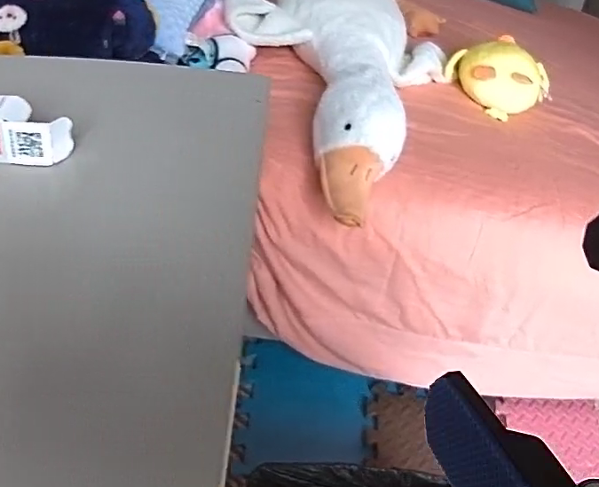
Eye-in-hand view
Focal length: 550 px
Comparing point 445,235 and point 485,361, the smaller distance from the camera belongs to point 445,235.
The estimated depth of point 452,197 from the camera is 813 mm.
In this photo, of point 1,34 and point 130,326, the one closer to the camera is point 130,326.
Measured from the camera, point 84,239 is 230 mm away.
